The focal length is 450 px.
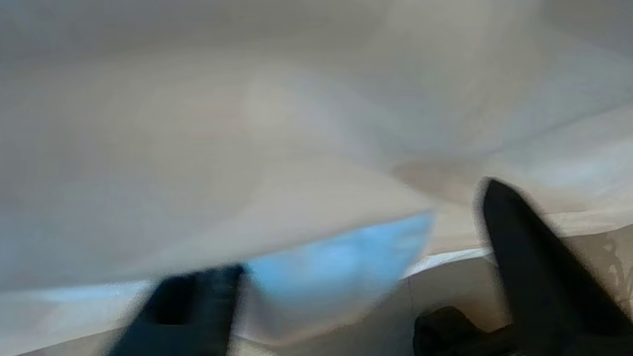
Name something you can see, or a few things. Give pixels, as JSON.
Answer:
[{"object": "duvet", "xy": [333, 274]}]

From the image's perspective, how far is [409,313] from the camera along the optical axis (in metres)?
0.71

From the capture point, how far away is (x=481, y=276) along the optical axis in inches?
29.32

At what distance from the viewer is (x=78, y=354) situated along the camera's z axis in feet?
1.95

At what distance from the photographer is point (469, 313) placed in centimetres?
72.6

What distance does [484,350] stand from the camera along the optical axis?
1.670ft

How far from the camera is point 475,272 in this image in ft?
2.44
